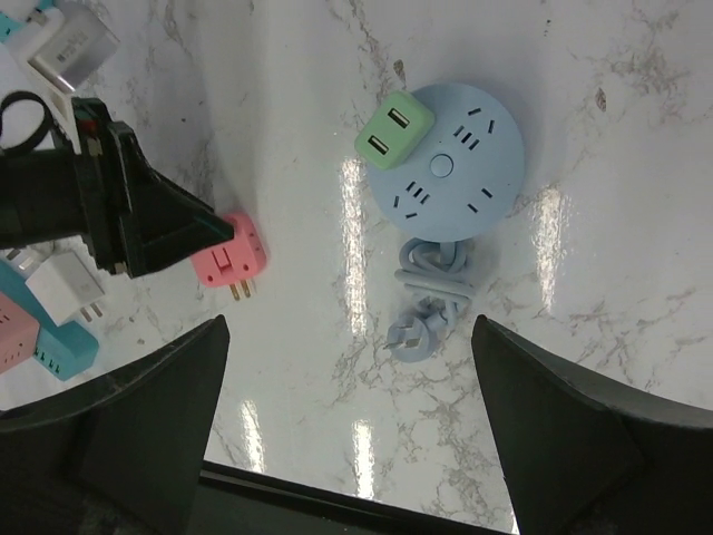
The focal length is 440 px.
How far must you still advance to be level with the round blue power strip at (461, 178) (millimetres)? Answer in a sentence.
The along-axis distance from the fingertips to the round blue power strip at (461, 178) works out to 141 mm.

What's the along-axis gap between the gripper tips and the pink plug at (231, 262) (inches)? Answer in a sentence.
The along-axis distance from the fingertips to the pink plug at (231, 262) works out to 6.5 in.

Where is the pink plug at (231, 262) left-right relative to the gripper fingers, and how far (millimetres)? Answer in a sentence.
The lateral shift required before the jaws line up with the pink plug at (231, 262) is 102 mm to the left.

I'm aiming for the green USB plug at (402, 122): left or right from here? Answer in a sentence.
Compared with the jaws, the green USB plug at (402, 122) is off to the right.

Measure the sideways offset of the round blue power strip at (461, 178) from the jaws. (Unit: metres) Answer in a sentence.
Measured left/right from the fingertips, the round blue power strip at (461, 178) sits 0.071 m to the right.

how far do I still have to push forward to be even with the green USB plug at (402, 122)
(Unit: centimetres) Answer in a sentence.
In the pointing direction, the distance still to close between the jaws and the green USB plug at (402, 122) is 13.3 cm.

